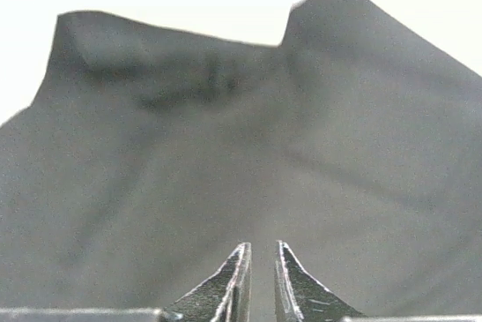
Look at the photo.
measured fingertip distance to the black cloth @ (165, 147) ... 4.2 inches
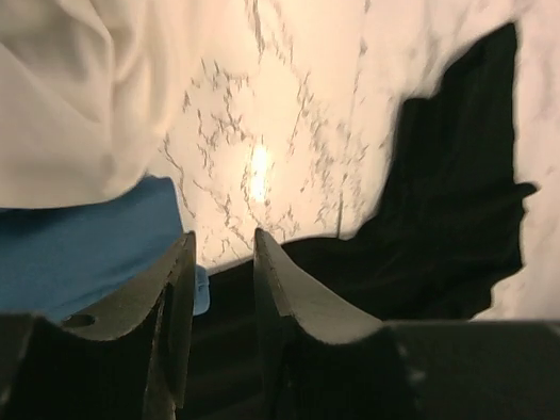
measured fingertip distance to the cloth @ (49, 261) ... 3.2 inches
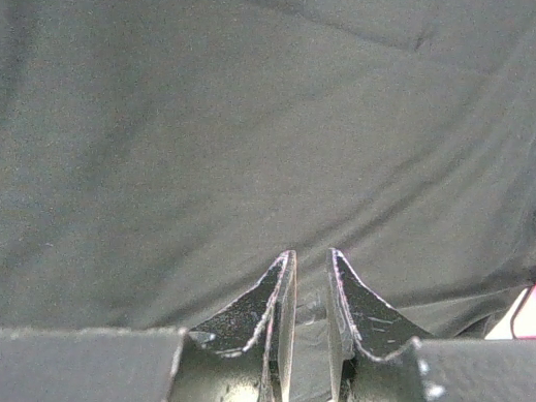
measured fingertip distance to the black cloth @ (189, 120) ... 5.4 inches
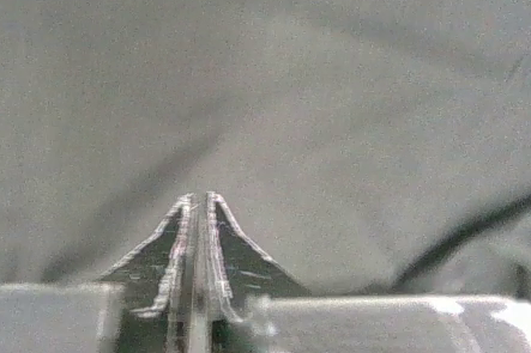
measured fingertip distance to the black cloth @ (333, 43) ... 5.3 inches
